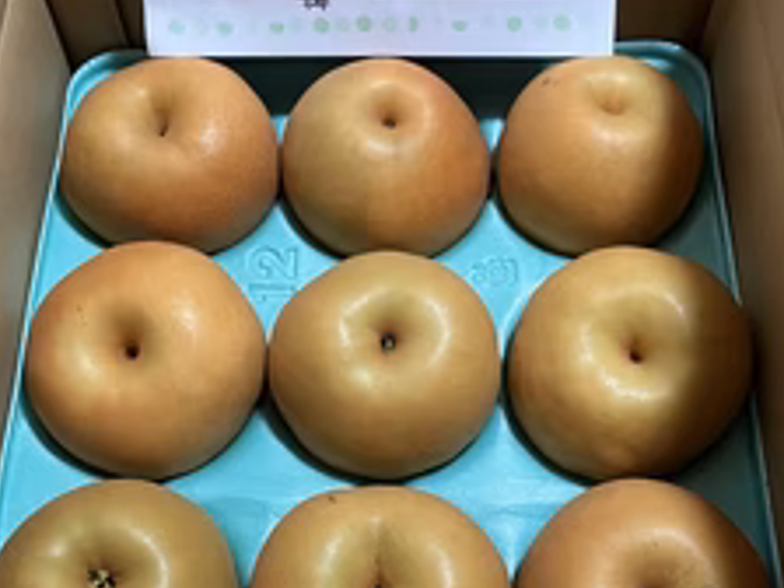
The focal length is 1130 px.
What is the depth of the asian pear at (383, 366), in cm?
46.7
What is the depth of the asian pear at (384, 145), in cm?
51.2
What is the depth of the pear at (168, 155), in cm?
51.3
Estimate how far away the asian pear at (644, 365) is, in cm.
44.8
